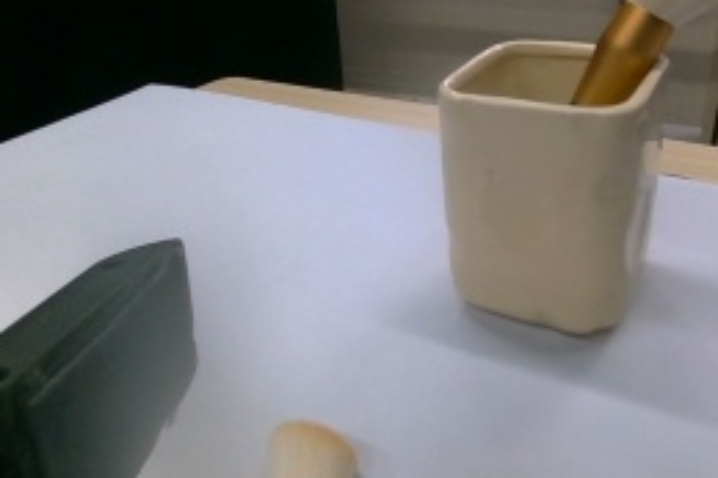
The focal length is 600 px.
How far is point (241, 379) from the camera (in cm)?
26.2
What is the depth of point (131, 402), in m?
0.07
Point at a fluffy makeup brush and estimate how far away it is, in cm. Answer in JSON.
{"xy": [313, 457], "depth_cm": 20.1}
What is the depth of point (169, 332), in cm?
8.1
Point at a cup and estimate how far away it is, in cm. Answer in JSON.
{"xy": [548, 161], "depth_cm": 22.3}
